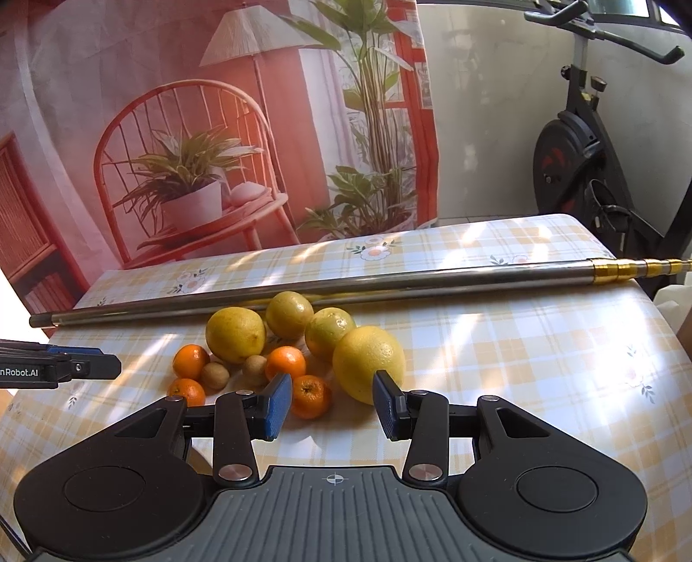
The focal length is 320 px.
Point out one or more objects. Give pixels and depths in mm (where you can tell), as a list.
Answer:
- small tangerine (309, 396): 241 mm
- big lemon (368, 363)

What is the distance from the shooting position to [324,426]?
9.67 inches

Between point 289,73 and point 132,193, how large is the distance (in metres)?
0.441

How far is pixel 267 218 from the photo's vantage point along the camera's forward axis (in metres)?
0.767

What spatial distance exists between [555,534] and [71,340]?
610 mm

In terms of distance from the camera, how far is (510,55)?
0.857 meters

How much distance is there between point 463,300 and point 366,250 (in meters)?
0.159

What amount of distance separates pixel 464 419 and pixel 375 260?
0.336 metres

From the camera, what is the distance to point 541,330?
0.263m

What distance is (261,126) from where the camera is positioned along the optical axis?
63.8 centimetres

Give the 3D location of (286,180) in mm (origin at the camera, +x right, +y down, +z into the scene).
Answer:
(-110, -299, 749)

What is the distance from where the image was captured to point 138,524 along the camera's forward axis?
37 millimetres

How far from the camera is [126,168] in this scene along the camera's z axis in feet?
1.768

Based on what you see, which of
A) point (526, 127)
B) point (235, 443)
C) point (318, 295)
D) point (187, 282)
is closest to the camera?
point (235, 443)

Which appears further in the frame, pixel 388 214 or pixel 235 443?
pixel 388 214

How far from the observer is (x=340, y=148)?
0.760 metres

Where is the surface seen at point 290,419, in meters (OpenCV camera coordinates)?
(-0.034, 0.098, 0.256)

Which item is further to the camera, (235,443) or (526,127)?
(526,127)
